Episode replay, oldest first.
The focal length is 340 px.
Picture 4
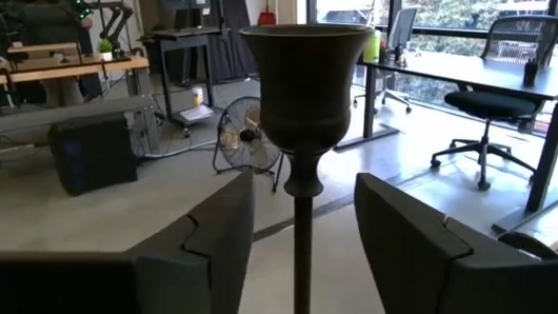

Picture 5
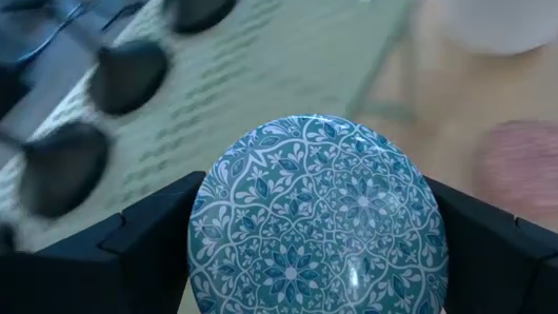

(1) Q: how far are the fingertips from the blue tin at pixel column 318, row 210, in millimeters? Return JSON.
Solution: {"result_mm": 31}
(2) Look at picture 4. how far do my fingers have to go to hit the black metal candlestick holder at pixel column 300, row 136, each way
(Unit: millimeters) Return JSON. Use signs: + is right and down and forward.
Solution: {"right_mm": -1, "down_mm": -15, "forward_mm": 6}
